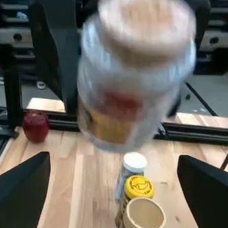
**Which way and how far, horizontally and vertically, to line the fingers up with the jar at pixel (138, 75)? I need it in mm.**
right 3 millimeters; up 46 millimeters

